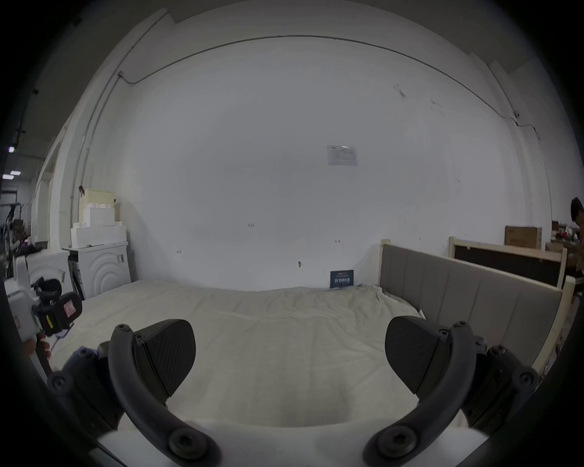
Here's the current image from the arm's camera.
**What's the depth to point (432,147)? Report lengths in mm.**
It's about 1134 mm away.

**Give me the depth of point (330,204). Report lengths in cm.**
The depth is 118.7 cm.

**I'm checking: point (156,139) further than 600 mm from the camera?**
Yes

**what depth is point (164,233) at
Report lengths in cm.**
Close to 120.5 cm.

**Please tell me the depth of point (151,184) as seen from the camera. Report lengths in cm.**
Maybe 118.3 cm.

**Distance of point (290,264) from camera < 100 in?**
Yes

